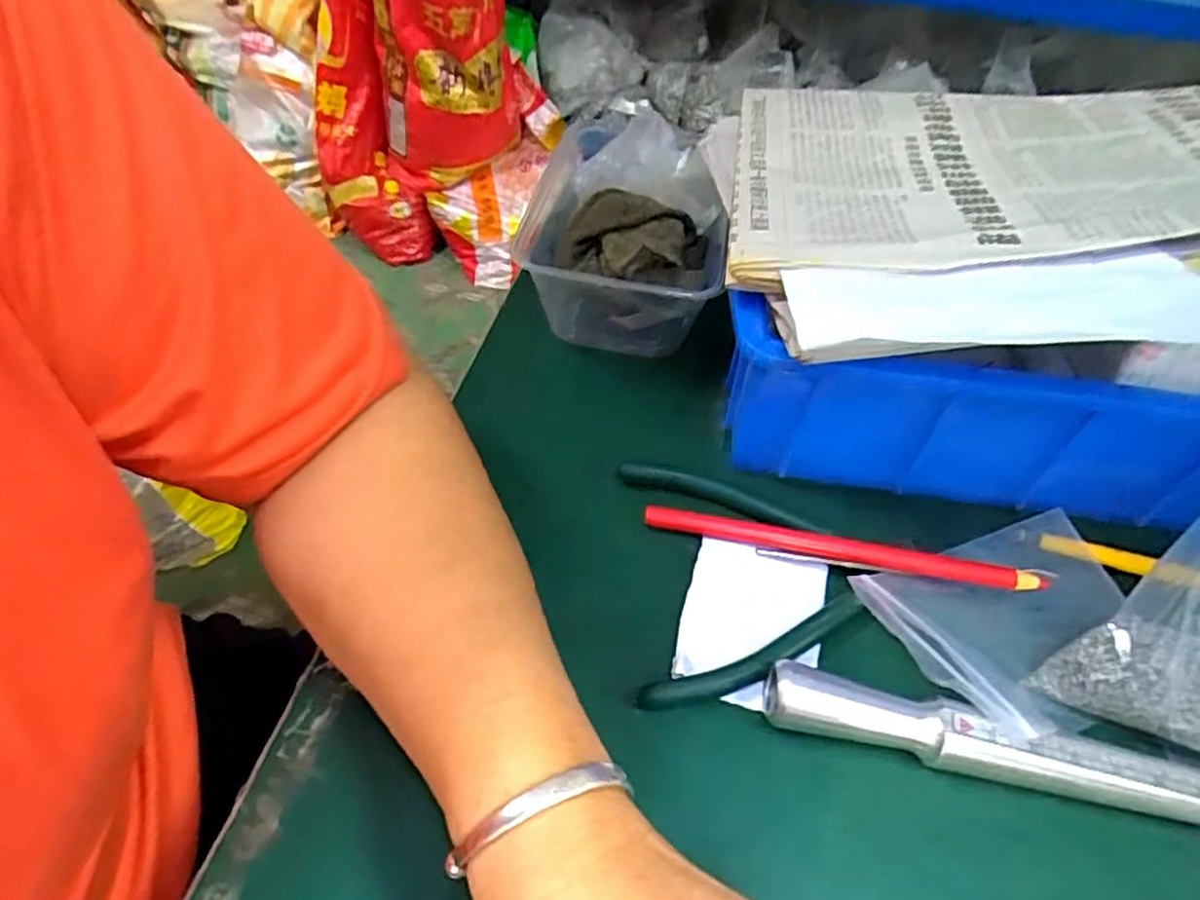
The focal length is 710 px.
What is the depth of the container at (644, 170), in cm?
40.0
